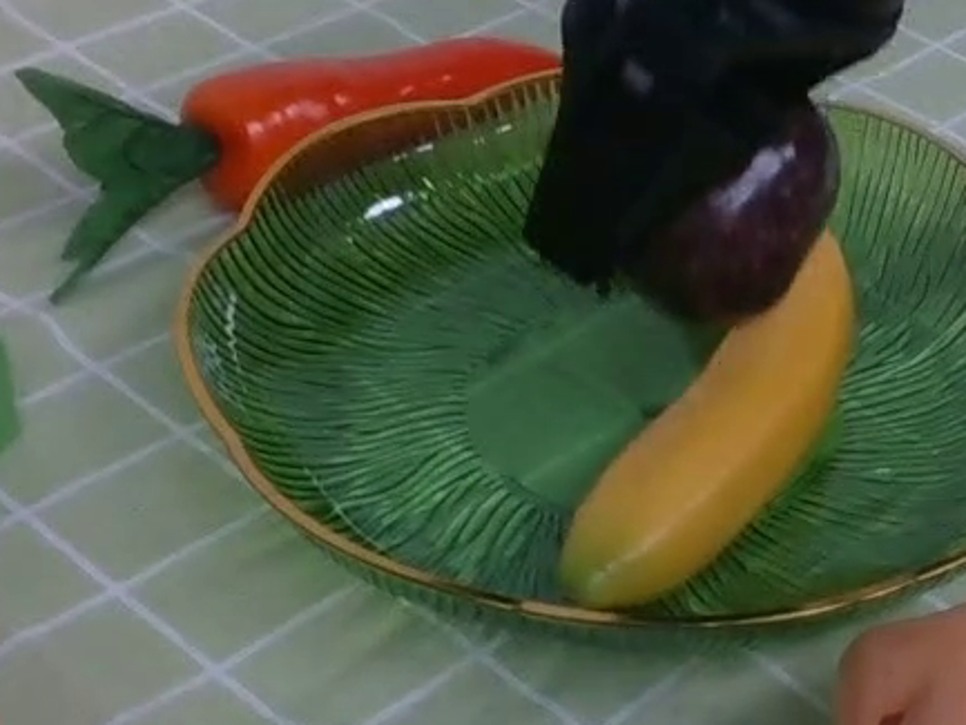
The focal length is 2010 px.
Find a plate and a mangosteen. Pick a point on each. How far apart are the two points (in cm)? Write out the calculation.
Plate: at (422, 380), depth: about 57.3 cm
Mangosteen: at (728, 253), depth: about 49.1 cm
Difference in the image plane: about 9.3 cm
Depth difference = 57.3 - 49.1 = 8.2 cm
Straight-line distance = sqrt(difference in the image plane^2 + depth difference^2) = sqrt(9.3^2 + 8.2^2) = 12.4 cm
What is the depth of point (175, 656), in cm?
48.2
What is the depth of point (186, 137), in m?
0.613
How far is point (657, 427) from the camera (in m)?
0.521
